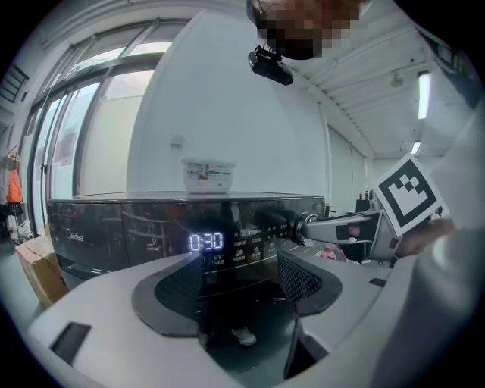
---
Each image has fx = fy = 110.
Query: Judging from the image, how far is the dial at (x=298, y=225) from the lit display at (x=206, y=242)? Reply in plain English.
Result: I get 15.5 cm.
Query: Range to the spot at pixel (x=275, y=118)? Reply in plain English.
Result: Looks like 108.0 cm.
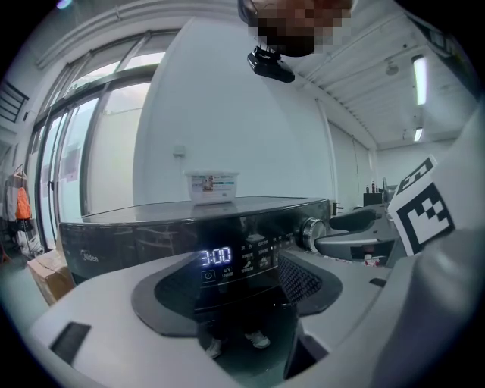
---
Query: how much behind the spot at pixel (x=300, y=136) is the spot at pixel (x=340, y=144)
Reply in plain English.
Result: 59.6 cm farther.
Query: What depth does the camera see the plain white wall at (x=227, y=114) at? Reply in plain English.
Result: About 92.1 cm.
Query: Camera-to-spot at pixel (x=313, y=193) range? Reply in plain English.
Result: Maybe 127.4 cm.
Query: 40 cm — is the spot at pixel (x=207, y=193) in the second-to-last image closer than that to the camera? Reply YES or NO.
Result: YES
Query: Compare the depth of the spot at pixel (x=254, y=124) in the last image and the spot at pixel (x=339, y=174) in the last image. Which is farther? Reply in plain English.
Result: the spot at pixel (x=339, y=174) in the last image
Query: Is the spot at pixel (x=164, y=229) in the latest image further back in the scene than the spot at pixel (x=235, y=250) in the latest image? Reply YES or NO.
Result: NO
